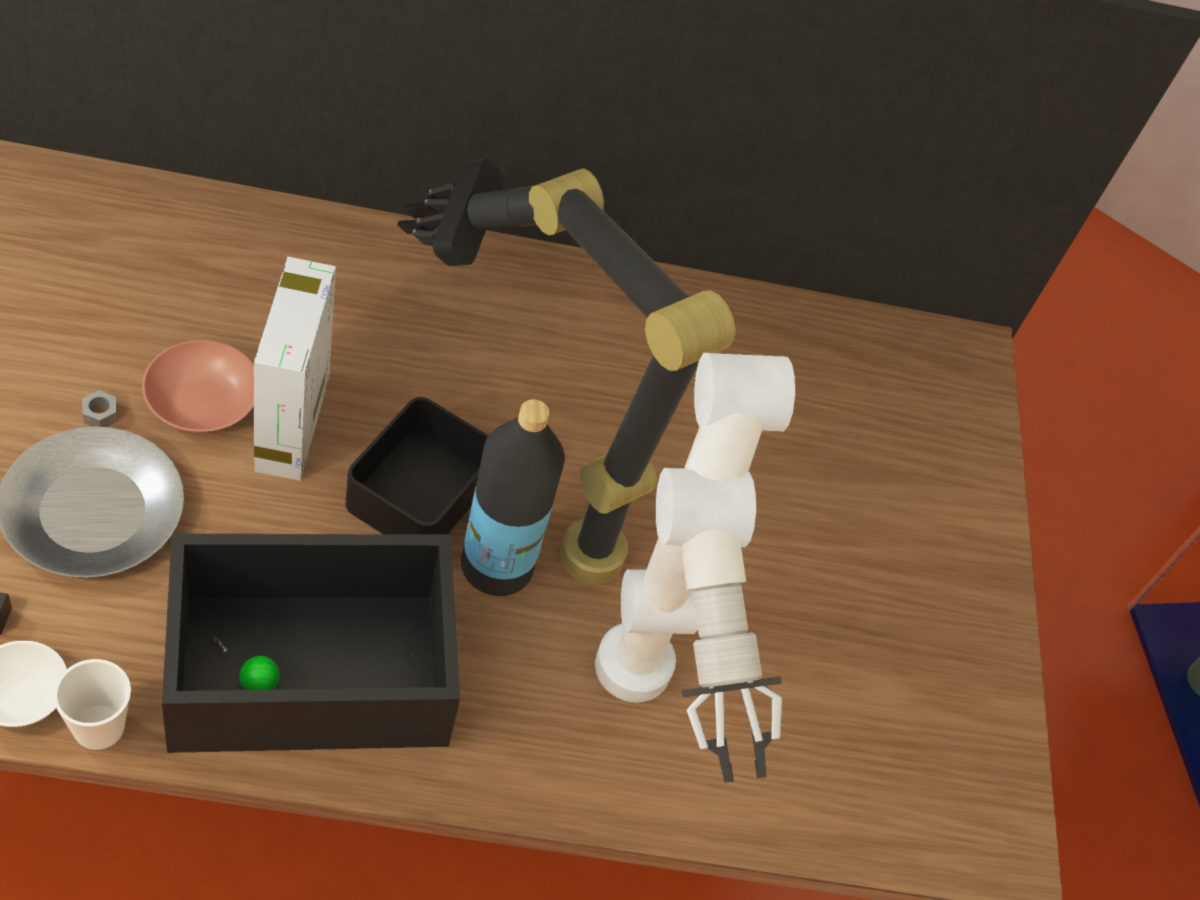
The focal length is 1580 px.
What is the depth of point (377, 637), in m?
1.801
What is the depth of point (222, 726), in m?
1.644
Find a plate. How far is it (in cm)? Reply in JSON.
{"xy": [90, 501], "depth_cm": 183.4}
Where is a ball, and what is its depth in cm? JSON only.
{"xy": [259, 674], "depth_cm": 170.5}
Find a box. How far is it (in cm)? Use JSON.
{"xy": [293, 368], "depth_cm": 173.1}
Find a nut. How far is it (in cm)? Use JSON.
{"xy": [99, 402], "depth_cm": 190.7}
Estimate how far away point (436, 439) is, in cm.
196.8
